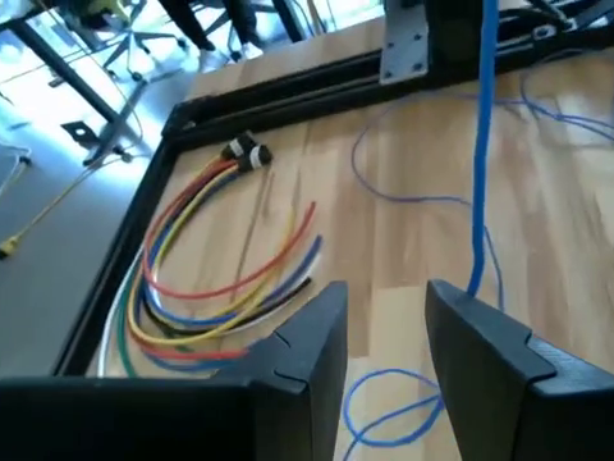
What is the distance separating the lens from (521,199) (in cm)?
30.3

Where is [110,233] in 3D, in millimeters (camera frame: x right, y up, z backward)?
(-966, -17, -2129)

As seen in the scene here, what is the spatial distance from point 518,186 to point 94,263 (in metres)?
2.091

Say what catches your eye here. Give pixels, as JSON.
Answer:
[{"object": "blue cord", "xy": [481, 153]}]

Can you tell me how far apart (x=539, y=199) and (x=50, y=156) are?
132.84 inches

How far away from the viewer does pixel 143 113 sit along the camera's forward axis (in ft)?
9.235

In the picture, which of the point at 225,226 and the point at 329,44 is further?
the point at 329,44

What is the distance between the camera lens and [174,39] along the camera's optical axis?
10.248 ft

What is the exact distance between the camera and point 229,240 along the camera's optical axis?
0.416 metres

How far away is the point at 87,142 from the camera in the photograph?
2.834 metres

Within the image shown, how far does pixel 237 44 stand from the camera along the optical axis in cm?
259.0

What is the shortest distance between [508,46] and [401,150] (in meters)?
0.144

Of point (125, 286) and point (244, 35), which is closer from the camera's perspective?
point (125, 286)

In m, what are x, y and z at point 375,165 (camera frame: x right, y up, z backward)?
(0.065, 0.061, -0.389)

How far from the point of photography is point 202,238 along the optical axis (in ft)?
1.425

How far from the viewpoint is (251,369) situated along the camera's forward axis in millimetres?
62

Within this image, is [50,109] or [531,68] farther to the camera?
[50,109]

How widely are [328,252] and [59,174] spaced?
9.633 ft
